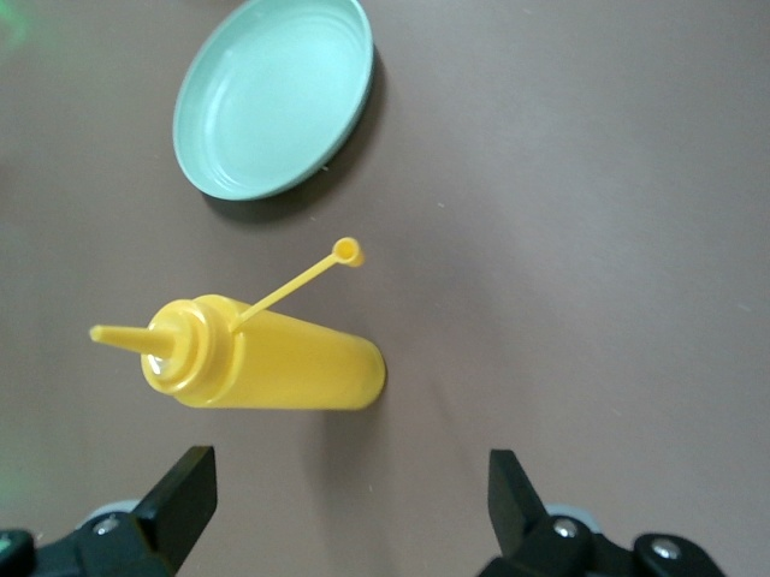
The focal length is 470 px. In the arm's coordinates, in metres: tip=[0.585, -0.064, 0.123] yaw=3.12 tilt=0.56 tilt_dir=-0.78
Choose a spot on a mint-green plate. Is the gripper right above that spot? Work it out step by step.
Mint-green plate: at (273, 90)
Spot straight below the gripper: (456, 439)
Offset right in the image ≈ -0.146 m
Offset up in the image ≈ 0.287 m
Image right, in the arm's axes = (cos(yaw), sin(yaw)) = (cos(3.12), sin(3.12)) = (-1.000, 0.022)
Image up, in the arm's axes = (-sin(yaw), cos(yaw)) = (-0.022, -1.000)
Move = offset right * image right + offset up * image up = -0.146 * (-1.000, 0.022) + 0.287 * (-0.022, -1.000) = (0.140, -0.290) m
New position = tip + move = (0.585, -0.064) + (0.140, -0.290) = (0.725, -0.354) m
Distance to move = sqrt(0.140^2 + (-0.290)^2) = 0.322 m
Lined up (within 0.02 m)? 0.322 >= 0.02, so no
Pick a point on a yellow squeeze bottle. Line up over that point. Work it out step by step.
Yellow squeeze bottle: at (218, 351)
Spot straight below the gripper: (456, 439)
Offset right in the image ≈ -0.051 m
Offset up in the image ≈ 0.039 m
Image right, in the arm's axes = (cos(yaw), sin(yaw)) = (cos(3.12), sin(3.12)) = (-1.000, 0.022)
Image up, in the arm's axes = (-sin(yaw), cos(yaw)) = (-0.022, -1.000)
Move = offset right * image right + offset up * image up = -0.051 * (-1.000, 0.022) + 0.039 * (-0.022, -1.000) = (0.050, -0.040) m
New position = tip + move = (0.585, -0.064) + (0.050, -0.040) = (0.635, -0.104) m
Distance to move = sqrt(0.050^2 + (-0.040)^2) = 0.064 m
Lined up before the move (within 0.02 m)? 0.064 >= 0.02, so no
